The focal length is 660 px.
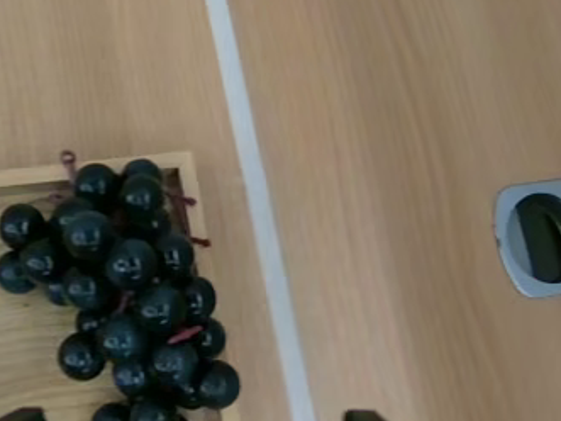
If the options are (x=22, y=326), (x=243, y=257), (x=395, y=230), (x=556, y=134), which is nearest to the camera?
(x=22, y=326)

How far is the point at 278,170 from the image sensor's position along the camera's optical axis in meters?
0.363

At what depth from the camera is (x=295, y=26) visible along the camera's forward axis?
38.8 centimetres

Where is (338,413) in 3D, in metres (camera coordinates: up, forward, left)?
(-0.106, 0.337, -0.030)

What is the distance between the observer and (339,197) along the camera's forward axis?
0.368 m

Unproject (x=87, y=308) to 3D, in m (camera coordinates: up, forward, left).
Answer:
(-0.041, 0.272, 0.081)

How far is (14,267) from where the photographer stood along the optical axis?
28.8 centimetres

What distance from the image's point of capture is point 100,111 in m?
0.347

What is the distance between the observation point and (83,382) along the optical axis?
0.303 metres

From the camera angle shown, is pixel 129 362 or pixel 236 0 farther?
pixel 236 0

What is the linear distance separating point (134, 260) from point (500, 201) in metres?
0.231

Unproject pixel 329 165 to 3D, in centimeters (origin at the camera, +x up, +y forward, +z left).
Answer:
(2.5, 37.1, -2.7)

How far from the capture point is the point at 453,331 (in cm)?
36.3

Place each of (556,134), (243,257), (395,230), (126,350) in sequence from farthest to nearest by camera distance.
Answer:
(556,134) → (395,230) → (243,257) → (126,350)

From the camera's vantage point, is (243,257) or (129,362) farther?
(243,257)

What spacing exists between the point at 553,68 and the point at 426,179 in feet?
0.397

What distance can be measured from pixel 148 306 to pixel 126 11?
18.2 centimetres

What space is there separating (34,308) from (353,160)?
0.187 m

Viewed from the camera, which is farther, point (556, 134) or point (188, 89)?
point (556, 134)

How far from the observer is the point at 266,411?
1.076 feet

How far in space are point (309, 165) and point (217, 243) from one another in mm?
69

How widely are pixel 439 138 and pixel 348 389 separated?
0.157 m

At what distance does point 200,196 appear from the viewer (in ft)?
1.067
